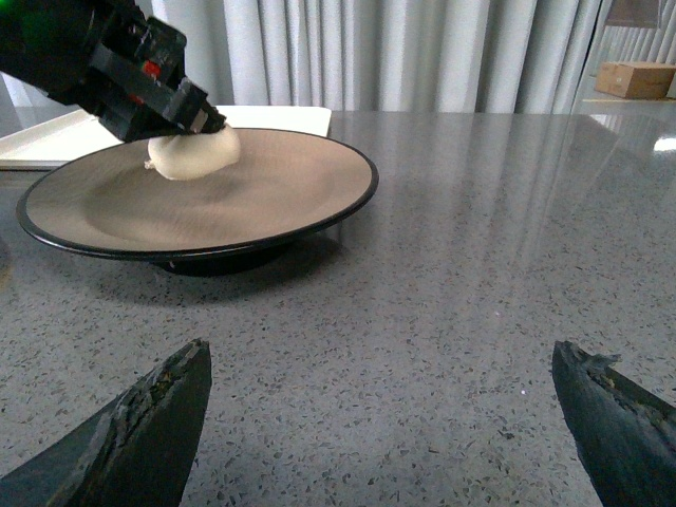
Would lining up on the plate at 294,184 mean heading right? Write 1 for yes and 0 for no.
Answer: 0
How far does the camera sit from the plate at 294,184 (m)? Digits only.
Answer: 0.329
